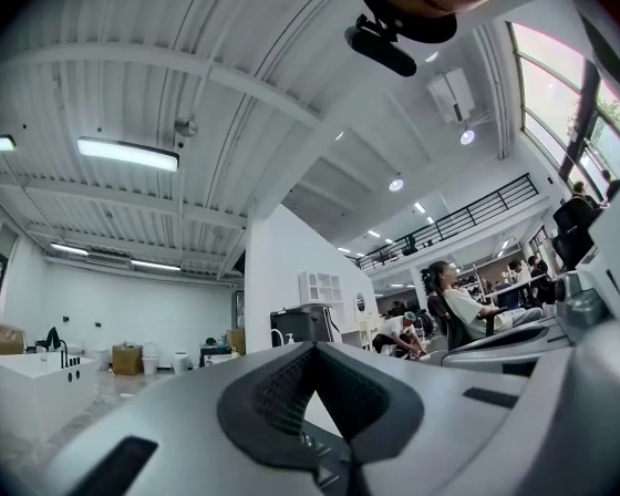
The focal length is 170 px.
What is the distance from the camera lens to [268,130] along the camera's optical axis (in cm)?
149.9

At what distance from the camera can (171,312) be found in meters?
3.49

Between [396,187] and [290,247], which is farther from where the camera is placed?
[396,187]

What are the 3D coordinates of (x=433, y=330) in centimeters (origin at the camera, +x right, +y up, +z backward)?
(334.1, -217.7, -357.1)

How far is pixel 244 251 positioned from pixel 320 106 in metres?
2.85

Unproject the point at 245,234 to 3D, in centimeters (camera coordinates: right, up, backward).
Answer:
(-107.8, 24.0, -270.0)

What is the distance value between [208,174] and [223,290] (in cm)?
377.7

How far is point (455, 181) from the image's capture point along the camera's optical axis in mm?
5070

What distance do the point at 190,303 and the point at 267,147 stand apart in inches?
174.12

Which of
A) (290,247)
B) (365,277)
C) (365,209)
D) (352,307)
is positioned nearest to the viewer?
(290,247)

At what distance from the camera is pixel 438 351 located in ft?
6.86

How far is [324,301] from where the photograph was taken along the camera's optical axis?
3.37 meters

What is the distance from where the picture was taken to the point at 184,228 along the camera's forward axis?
104.77 inches

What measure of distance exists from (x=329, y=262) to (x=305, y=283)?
47.20 inches

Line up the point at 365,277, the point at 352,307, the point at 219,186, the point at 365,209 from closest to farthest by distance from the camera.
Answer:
1. the point at 219,186
2. the point at 352,307
3. the point at 365,277
4. the point at 365,209

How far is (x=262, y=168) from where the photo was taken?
1.92m

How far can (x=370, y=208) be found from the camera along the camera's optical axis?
7.59m

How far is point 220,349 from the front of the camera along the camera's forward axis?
217.0cm

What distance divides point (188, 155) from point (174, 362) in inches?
180.82

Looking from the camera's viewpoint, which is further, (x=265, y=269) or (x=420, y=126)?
(x=420, y=126)

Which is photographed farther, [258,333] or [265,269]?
[265,269]

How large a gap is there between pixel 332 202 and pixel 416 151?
407.7 centimetres

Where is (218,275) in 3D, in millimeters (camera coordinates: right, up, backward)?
(-2462, -703, -4154)
